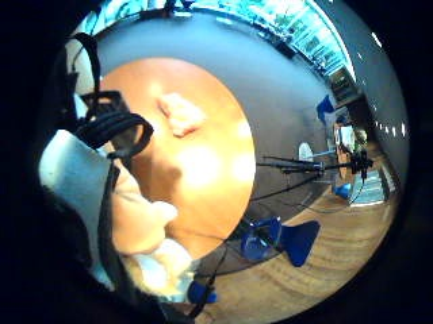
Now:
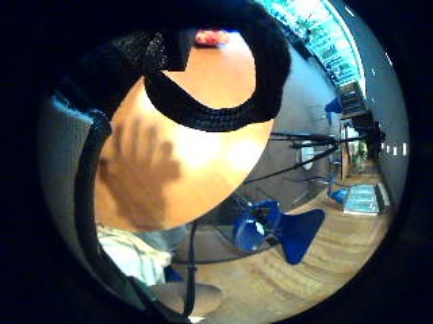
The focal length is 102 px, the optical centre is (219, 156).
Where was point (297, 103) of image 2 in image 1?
[288, 109]
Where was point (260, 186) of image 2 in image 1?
[263, 200]
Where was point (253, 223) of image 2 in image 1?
[257, 240]
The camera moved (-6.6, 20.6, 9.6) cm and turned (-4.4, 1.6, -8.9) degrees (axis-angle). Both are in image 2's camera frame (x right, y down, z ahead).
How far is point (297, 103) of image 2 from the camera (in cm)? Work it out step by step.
Same point in image 1: (288, 109)
Lens distortion: too large to triangulate
Depth by eye ≈ 149.8 cm
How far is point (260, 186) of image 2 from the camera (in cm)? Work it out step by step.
Same point in image 1: (263, 200)
Lens distortion: too large to triangulate
Depth by eye ≈ 130.3 cm
